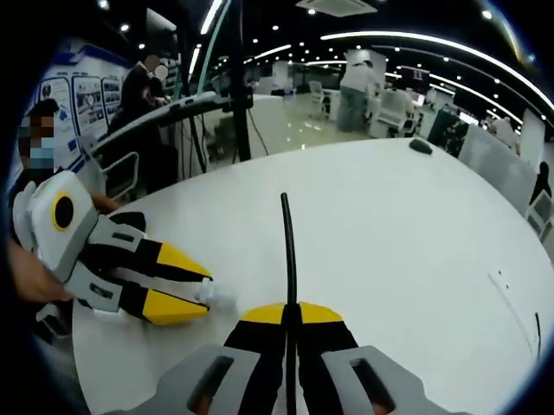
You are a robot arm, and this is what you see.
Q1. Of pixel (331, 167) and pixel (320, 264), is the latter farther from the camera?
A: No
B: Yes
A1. A

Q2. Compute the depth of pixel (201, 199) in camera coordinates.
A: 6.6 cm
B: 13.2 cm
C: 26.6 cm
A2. C

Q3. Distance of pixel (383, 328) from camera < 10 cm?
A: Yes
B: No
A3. B

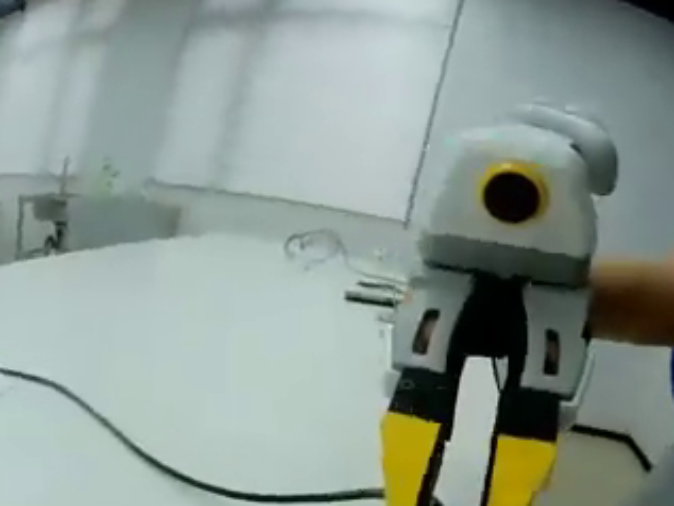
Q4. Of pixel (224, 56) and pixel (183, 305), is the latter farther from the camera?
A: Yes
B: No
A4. B

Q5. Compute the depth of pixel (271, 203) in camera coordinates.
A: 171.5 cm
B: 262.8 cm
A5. B

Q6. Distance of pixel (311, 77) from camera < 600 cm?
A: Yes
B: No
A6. A

